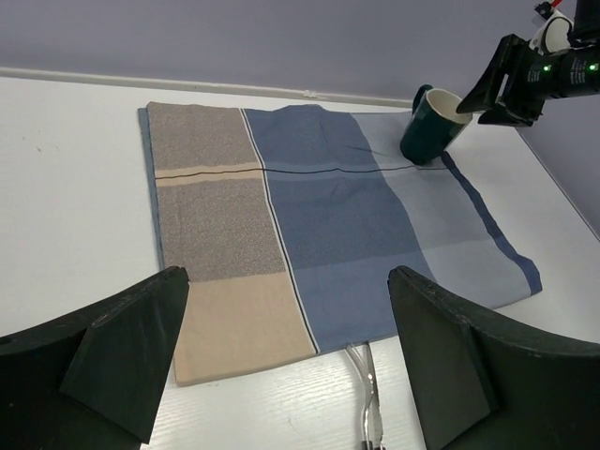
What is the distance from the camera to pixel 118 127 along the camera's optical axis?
510 millimetres

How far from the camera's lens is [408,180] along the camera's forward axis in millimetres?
613

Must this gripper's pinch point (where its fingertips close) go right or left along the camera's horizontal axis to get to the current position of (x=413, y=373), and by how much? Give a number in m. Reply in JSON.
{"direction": "right", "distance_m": 0.043}

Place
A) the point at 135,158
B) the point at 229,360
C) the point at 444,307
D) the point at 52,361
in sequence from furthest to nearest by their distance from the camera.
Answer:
the point at 135,158, the point at 229,360, the point at 444,307, the point at 52,361

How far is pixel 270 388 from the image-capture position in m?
0.380

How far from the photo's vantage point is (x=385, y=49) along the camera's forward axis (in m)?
0.657

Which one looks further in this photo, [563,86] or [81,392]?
[563,86]

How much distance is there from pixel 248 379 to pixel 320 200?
0.865 feet

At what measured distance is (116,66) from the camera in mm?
565

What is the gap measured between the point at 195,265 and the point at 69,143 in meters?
0.239

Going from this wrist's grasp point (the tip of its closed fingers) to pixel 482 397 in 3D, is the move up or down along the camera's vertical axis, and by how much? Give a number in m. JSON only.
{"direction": "down", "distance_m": 0.018}

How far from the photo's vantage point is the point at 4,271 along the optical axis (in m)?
0.367

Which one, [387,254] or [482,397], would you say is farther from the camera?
[387,254]

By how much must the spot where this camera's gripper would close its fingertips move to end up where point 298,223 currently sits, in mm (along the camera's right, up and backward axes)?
(0, 25, -351)

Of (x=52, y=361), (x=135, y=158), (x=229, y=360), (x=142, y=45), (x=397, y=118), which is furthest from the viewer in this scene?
(x=397, y=118)

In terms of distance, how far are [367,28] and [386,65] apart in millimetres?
93

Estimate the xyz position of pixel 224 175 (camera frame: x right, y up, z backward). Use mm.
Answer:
(-108, 76, -507)

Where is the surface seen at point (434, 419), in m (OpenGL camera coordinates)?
(0.037, -0.053, -0.103)

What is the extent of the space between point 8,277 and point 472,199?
65.7 centimetres

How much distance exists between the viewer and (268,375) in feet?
1.267

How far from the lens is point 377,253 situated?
0.511m

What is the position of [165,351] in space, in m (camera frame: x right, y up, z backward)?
(-0.047, -0.042, -0.126)

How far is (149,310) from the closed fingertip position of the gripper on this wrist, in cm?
5.6

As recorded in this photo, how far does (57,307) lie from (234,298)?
17.7 cm

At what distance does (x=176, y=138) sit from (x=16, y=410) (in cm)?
50.4

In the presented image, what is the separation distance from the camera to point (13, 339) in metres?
0.075

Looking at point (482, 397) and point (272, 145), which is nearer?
point (482, 397)
